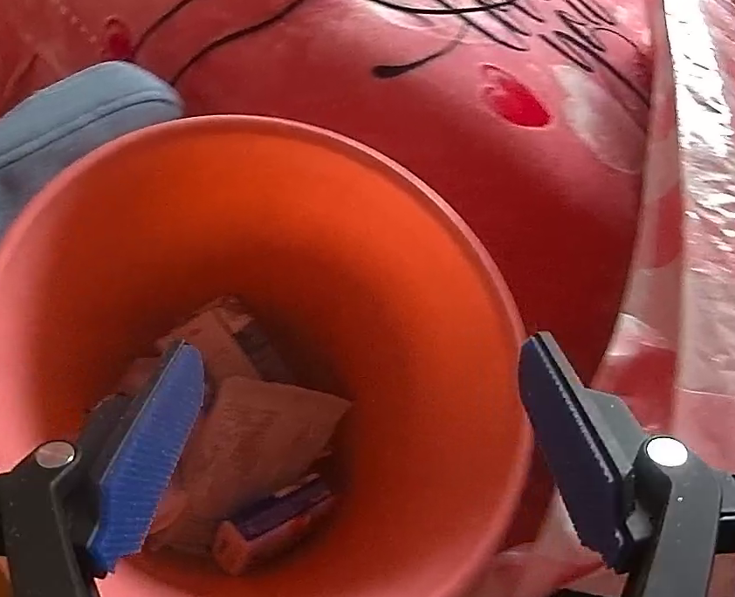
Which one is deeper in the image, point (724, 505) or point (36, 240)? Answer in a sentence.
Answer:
Between point (724, 505) and point (36, 240), the one that lies farther from the camera is point (36, 240).
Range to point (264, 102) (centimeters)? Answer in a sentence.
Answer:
From where the picture was taken, point (264, 102) is about 31.5 centimeters away.
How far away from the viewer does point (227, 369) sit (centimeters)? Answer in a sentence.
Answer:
From the lens, point (227, 369) is about 32.9 centimeters away.
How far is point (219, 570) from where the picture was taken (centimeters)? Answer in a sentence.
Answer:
From the viewpoint of this photo, point (219, 570) is 29.0 centimeters away.
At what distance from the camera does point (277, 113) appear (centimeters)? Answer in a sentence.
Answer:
In this image, the depth of point (277, 113) is roughly 31.5 centimeters.
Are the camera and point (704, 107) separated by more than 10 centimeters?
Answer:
Yep.
